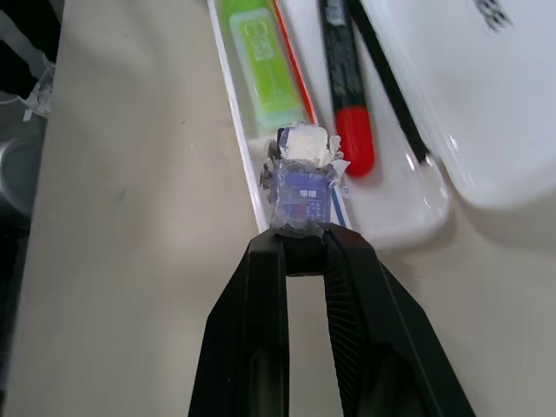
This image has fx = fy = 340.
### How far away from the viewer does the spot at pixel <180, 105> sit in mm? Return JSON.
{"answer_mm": 203}

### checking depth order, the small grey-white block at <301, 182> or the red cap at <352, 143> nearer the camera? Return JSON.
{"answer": "small grey-white block"}

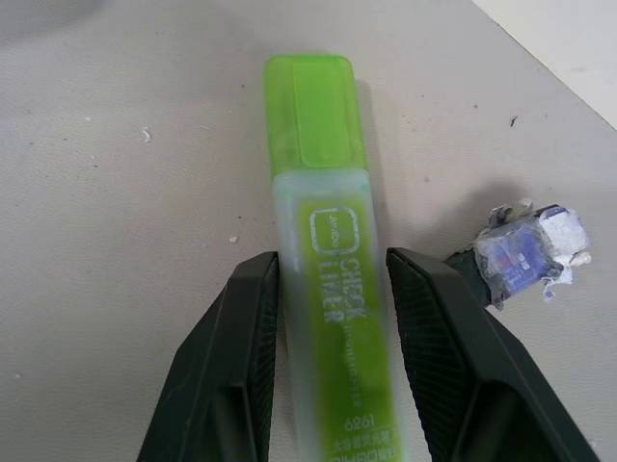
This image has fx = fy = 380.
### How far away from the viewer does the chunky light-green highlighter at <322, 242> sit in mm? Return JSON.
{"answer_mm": 94}

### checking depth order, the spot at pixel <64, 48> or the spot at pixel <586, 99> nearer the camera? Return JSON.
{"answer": "spot at pixel <64, 48>"}

